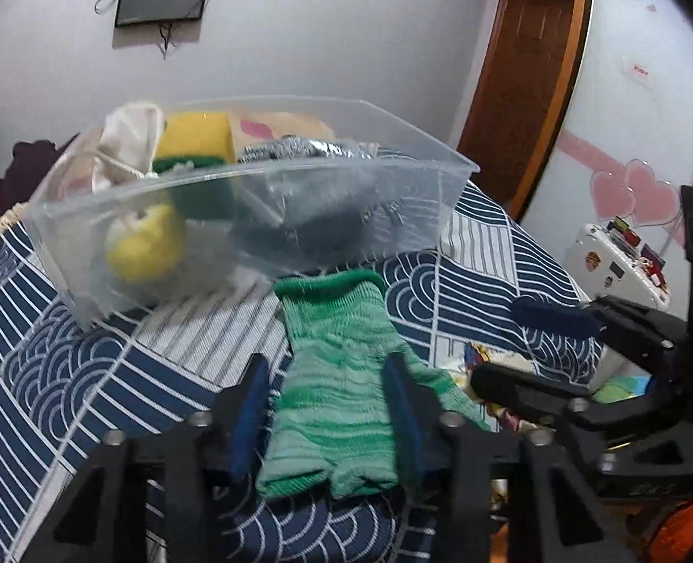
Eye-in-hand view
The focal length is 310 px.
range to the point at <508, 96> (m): 1.61
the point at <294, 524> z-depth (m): 0.09
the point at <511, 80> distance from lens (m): 1.54
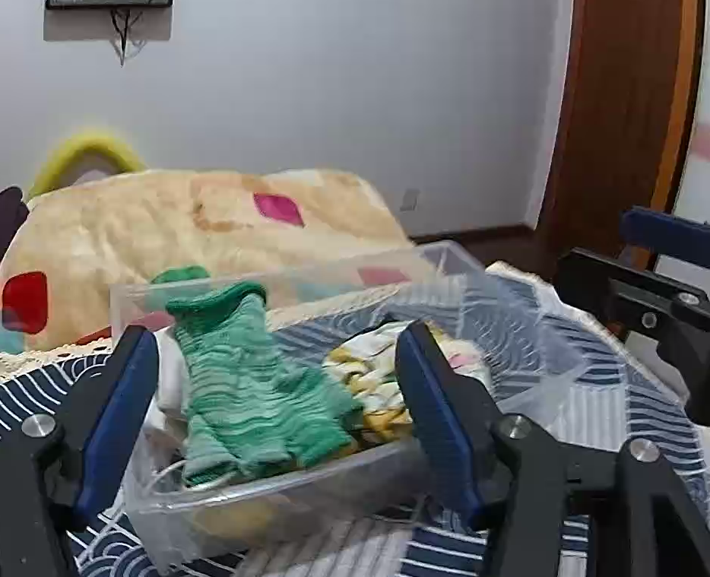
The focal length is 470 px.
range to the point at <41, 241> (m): 0.57
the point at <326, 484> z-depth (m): 0.19
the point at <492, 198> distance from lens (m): 2.31
